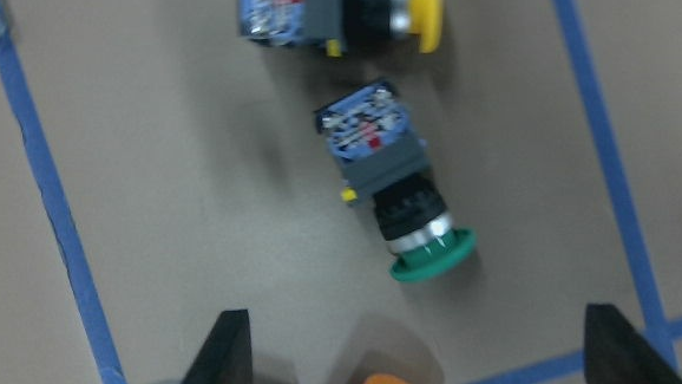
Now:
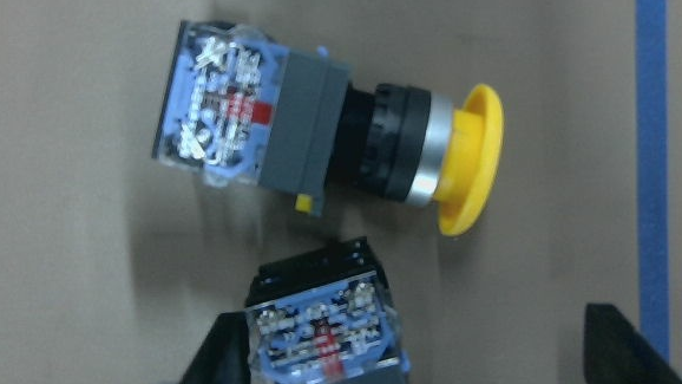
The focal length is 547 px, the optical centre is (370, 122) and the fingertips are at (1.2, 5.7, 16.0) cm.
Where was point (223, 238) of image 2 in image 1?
[293, 97]
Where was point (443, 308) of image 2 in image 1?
[445, 121]
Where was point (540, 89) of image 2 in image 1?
out of view
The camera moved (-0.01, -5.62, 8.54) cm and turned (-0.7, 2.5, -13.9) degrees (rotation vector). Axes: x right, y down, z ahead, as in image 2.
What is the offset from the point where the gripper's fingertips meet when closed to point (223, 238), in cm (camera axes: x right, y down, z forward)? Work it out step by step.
Same point in image 1: (293, 97)
Lens distortion: small
Corrected for the turn = (293, 97) rotated by (0.7, -2.5, 13.9) degrees = (278, 69)
Shift in y = 69 - 238 = -169 px
Pixels from centre = 69 - 122 = -53 px
Depth = (focal length × move down - pixels from centre × move ahead) / shift = (547 × (-5.62) - (-53) × 8.54) / (-169) = (-3074.14 - (-452.62)) / (-169) = -2621.52 / (-169) = 15.5 cm
Right of the camera = (x - centre x) × depth / focal length = (223 - 370) × 15.5 / 547 = -4.2 cm
Down from the camera = (y - centre y) × depth / focal length = (238 - 122) × 15.5 / 547 = 3.3 cm
Offset = (right, down, depth) - fingertips = (-4.2, 3.3, 15.5) - (1.2, 5.7, 16.0) = (-5.4, -2.4, -0.5) cm
Between the fingers? no
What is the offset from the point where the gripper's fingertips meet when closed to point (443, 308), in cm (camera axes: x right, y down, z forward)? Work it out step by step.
Same point in image 1: (445, 121)
Lens distortion: small
Corrected for the turn = (445, 121) rotated by (0.7, -2.5, 13.9) degrees = (420, 129)
Shift in y = 129 - 308 = -179 px
Pixels from centre = 129 - 122 = 7 px
Depth = (focal length × move down - pixels from centre × move ahead) / shift = (547 × (-5.62) - 7 × 8.54) / (-179) = (-3074.14 - 59.78) / (-179) = -3133.92 / (-179) = 17.5 cm
Right of the camera = (x - centre x) × depth / focal length = (443 - 370) × 17.5 / 547 = 2.3 cm
Down from the camera = (y - centre y) × depth / focal length = (308 - 122) × 17.5 / 547 = 6.0 cm
Offset = (right, down, depth) - fingertips = (2.3, 6.0, 17.5) - (1.2, 5.7, 16.0) = (1.1, 0.3, 1.5) cm
Between the fingers? maybe
